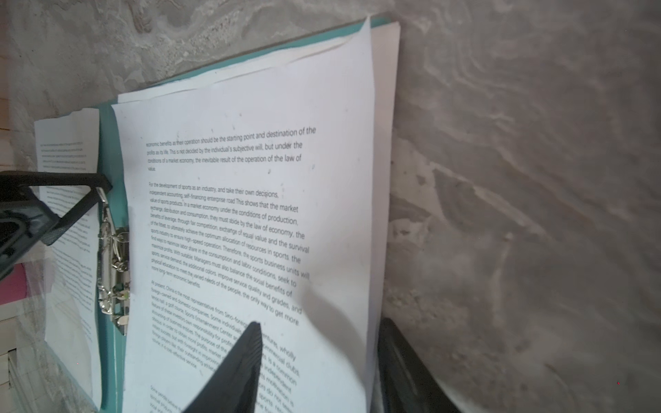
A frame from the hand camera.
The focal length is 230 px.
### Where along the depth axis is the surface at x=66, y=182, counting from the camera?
Roughly 19.3 centimetres.

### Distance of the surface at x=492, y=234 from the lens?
Roughly 7.8 centimetres.

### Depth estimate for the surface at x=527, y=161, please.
Roughly 7.3 centimetres.

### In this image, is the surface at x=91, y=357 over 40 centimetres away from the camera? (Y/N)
N.

